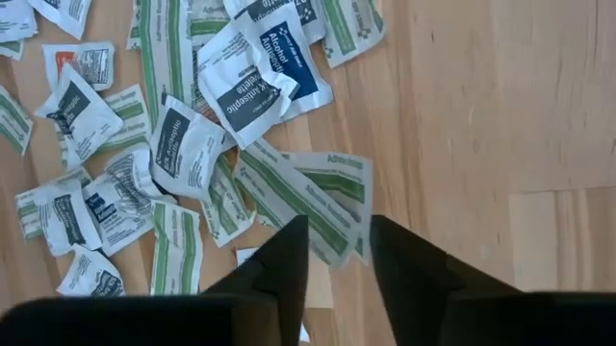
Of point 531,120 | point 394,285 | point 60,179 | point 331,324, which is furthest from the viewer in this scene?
point 60,179

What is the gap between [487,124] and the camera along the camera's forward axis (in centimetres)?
13.7

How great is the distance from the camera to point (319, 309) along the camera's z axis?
0.174 meters

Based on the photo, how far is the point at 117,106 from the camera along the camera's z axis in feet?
0.645

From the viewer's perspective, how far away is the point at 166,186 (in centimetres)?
19.0

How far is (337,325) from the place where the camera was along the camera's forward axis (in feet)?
0.563

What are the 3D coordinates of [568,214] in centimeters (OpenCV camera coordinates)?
(10.8, 1.8, 13.1)

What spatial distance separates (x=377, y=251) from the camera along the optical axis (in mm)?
97

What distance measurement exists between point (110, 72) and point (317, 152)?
0.144 metres

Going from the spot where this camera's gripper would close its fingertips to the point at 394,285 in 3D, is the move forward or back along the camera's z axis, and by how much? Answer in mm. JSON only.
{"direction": "back", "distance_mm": 25}

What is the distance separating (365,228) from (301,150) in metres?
0.052

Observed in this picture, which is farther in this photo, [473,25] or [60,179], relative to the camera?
[60,179]

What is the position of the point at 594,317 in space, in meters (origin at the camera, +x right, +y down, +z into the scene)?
(0.032, 0.017, 0.036)

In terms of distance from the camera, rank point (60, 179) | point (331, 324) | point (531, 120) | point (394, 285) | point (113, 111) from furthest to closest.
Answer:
point (60, 179) > point (113, 111) > point (331, 324) > point (531, 120) > point (394, 285)

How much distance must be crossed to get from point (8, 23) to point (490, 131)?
0.312m

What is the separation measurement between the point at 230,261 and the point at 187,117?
0.290 feet

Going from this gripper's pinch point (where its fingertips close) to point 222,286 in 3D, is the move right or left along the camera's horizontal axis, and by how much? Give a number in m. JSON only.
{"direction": "left", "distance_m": 0.028}

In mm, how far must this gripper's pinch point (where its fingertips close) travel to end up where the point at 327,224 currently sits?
42

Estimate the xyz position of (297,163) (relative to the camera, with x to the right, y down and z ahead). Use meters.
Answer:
(-0.008, -0.005, 0.163)

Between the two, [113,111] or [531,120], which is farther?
[113,111]

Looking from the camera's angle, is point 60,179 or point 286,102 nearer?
point 286,102

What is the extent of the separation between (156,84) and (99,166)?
72 millimetres

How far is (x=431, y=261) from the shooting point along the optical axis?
7.0 centimetres

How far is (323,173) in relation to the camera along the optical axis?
15.6cm

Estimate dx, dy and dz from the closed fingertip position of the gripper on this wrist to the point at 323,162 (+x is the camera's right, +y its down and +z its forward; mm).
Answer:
(-5, -24, 49)

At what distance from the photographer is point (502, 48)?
0.131 metres
